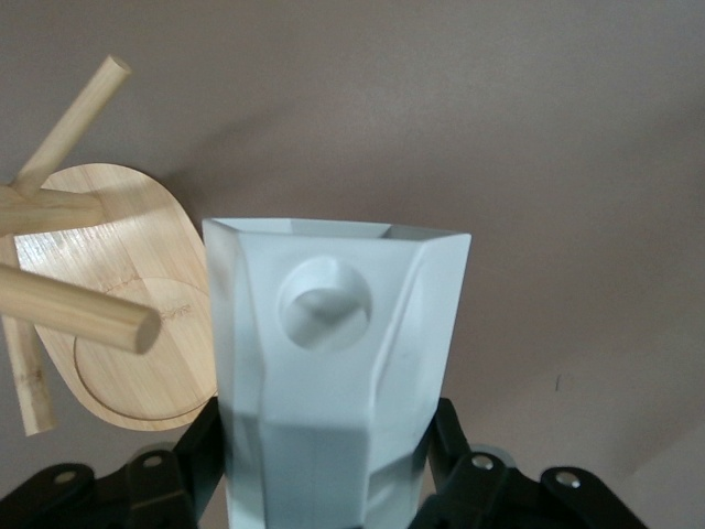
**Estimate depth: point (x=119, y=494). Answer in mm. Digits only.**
105

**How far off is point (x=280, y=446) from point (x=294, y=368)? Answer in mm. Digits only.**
23

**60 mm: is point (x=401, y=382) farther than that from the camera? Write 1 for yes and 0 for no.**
1

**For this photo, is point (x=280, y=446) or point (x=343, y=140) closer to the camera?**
point (x=280, y=446)

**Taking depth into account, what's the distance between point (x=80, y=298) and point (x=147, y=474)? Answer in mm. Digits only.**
51

